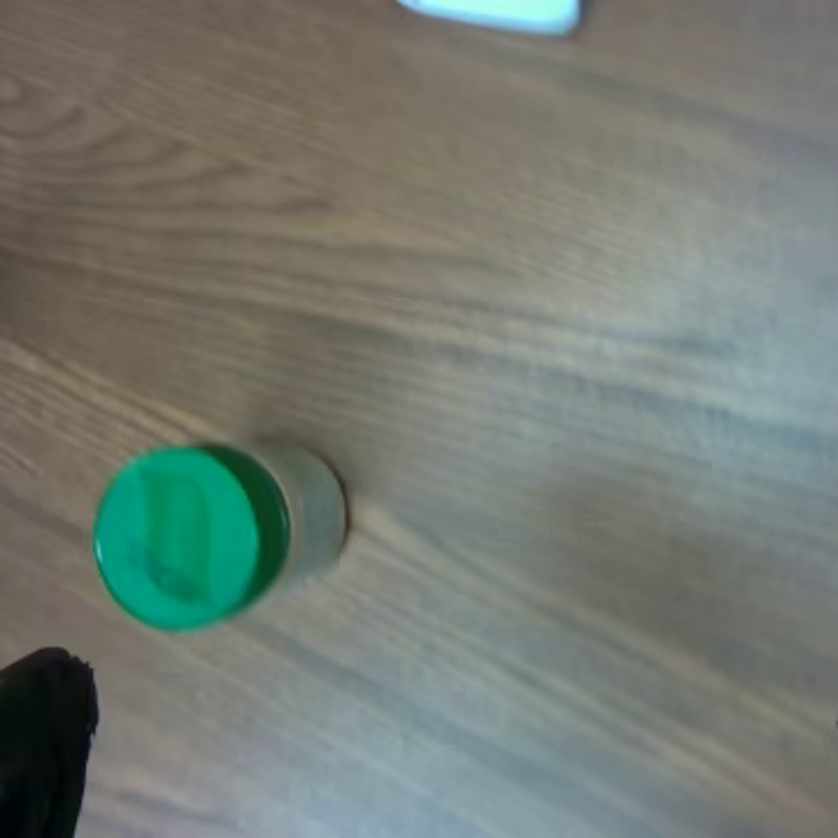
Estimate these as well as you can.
To be horizontally centred in the wrist-camera photo, does the green-lidded jar need to move right or left?
=> right
Hey, quick question: would the green-lidded jar be too wide for the gripper if the fingers open to 4 cm? Write 1 for yes and 0 for no.
=> 1
